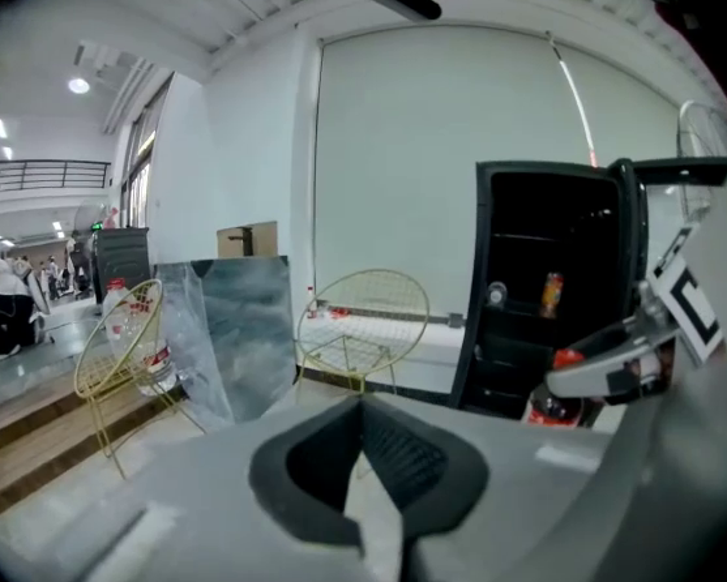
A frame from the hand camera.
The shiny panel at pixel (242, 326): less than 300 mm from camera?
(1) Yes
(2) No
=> 2
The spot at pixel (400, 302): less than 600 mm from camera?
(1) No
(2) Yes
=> 1
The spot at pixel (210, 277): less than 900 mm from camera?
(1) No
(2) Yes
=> 2
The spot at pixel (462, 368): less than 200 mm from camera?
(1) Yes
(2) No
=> 2
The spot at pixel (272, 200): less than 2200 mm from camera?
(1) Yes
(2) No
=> 1
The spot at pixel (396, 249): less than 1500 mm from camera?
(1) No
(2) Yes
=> 2
